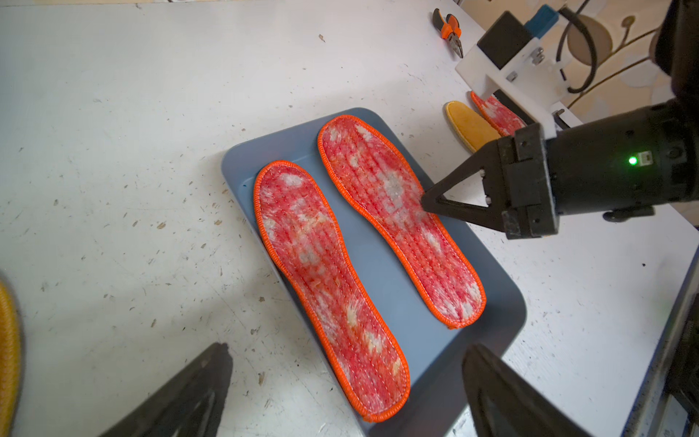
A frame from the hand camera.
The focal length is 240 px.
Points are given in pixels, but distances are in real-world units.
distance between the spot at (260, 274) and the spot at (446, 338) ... 0.18 metres
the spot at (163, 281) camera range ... 0.20 metres
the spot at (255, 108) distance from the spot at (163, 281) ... 0.21 metres
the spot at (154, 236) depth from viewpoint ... 0.21 metres
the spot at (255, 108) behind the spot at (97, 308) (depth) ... 0.12 metres
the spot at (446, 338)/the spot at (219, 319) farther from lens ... the spot at (446, 338)
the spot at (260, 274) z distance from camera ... 0.22 metres
